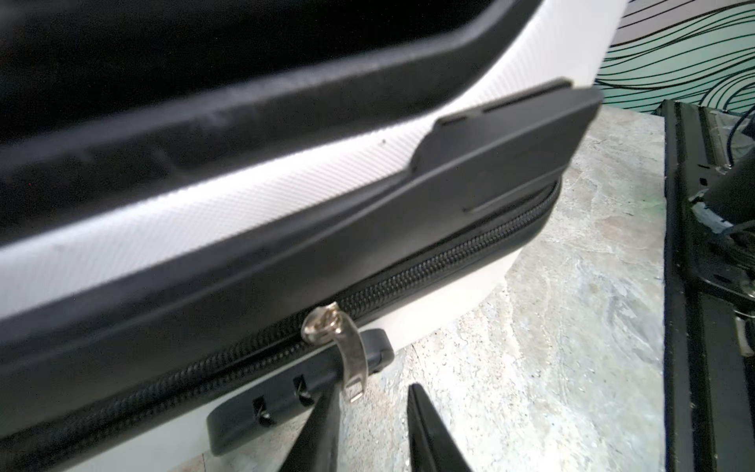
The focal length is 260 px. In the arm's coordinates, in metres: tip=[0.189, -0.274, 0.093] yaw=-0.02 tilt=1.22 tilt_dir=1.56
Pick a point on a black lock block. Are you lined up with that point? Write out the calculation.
Black lock block: at (302, 391)
Spot straight below the gripper: (378, 433)
Error right in the picture ≈ -0.027 m
Error up in the picture ≈ 0.000 m
Picture right, in the arm's axes = (cos(yaw), sin(yaw)) = (cos(-0.02), sin(-0.02)) = (1.000, -0.020)
Picture up, in the arm's axes = (-sin(yaw), cos(yaw)) = (0.020, 1.000)
Move = error right × picture right + error up × picture up = -0.027 × (1.000, -0.020) + 0.000 × (0.020, 1.000) = (-0.027, 0.001) m
New position = tip + move = (0.189, -0.274) + (-0.027, 0.001) = (0.162, -0.273) m
Distance to move = √((-0.027)² + 0.001²) = 0.027 m
Lined up (within 0.02 m)? 0.027 ≥ 0.02, so no
